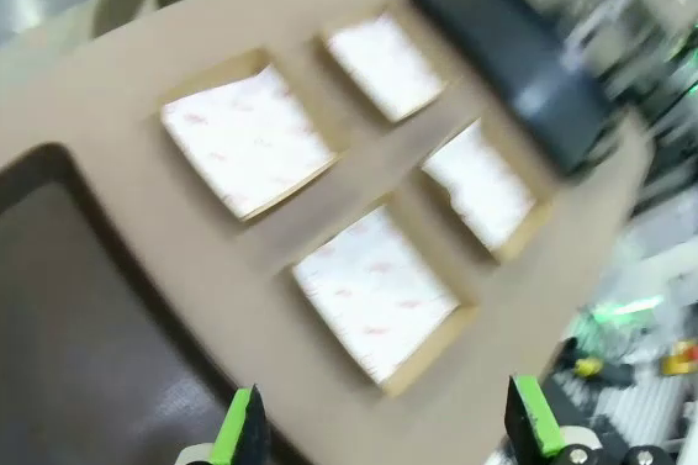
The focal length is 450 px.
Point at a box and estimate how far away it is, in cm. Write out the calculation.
Position in the image: (395, 316)
Edge pixels: (339, 232), (435, 355)
Apparent size = sqrt((435 - 339)**2 + (355 - 232)**2) = 156 px
Actual size ~ 14.7 cm
Depth = focal length * actual size / apparent size = 450 * 14.7 / 156 = 42.4 cm
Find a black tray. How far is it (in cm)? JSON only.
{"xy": [104, 386], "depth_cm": 28.1}
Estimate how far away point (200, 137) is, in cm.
38.2
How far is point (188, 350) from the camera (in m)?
0.316
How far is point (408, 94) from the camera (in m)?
0.517
